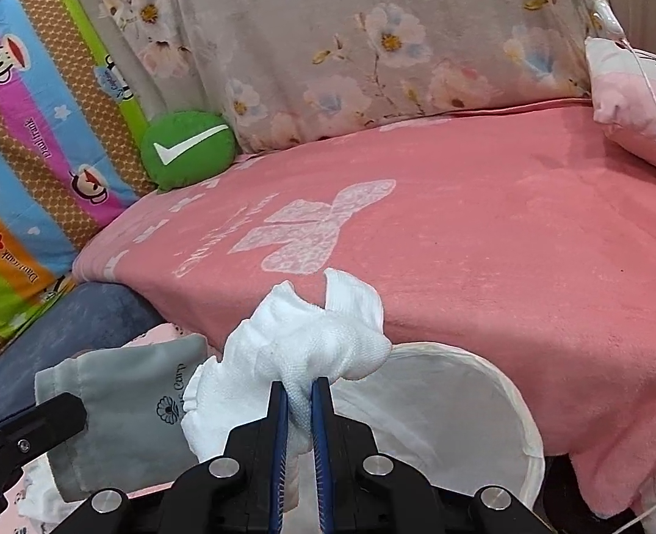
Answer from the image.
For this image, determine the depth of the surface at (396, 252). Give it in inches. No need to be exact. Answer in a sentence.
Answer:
The distance between the lens and the surface at (396, 252) is 18 in.
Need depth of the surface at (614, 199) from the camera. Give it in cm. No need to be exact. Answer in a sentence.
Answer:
In camera coordinates, the surface at (614, 199) has a depth of 38 cm.
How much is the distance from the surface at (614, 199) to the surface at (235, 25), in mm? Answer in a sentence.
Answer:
The distance from the surface at (614, 199) to the surface at (235, 25) is 1037 mm.
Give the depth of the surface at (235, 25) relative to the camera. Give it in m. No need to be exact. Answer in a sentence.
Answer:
In camera coordinates, the surface at (235, 25) has a depth of 0.93 m.
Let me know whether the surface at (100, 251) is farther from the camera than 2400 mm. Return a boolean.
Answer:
False
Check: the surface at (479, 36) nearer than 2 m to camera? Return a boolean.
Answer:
True
